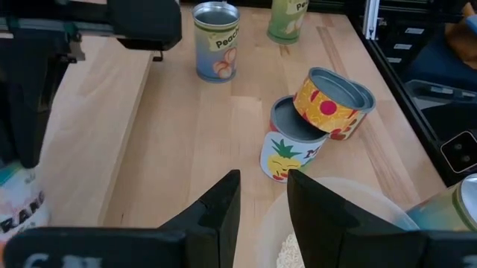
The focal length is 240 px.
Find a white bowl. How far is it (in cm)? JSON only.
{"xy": [358, 193], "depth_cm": 24.4}
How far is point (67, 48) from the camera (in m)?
0.14
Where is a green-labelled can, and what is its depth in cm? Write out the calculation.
Pixel: (295, 11)
Edge pixels: (271, 18), (301, 23)
Size in the image = √((301 − 271)² + (23 − 18)²) = 30 px
Actual size ≈ 5.7 cm
Distance from the camera = focal length × actual size / size in the image = 240 × 5.7 / 30 = 45.6 cm
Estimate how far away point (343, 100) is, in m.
0.24
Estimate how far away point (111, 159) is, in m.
0.24
